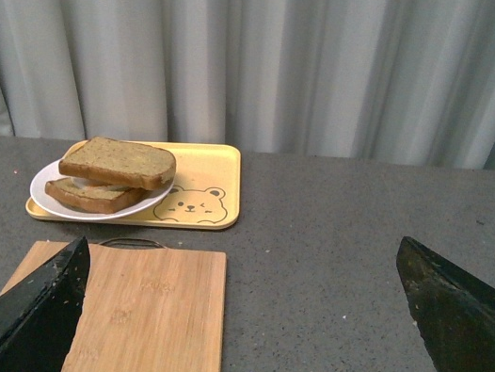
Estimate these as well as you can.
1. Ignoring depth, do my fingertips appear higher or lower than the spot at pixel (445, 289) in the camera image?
higher
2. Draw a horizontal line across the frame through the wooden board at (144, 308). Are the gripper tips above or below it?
above
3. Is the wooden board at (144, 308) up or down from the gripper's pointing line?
down
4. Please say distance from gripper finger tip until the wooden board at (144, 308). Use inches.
12.4
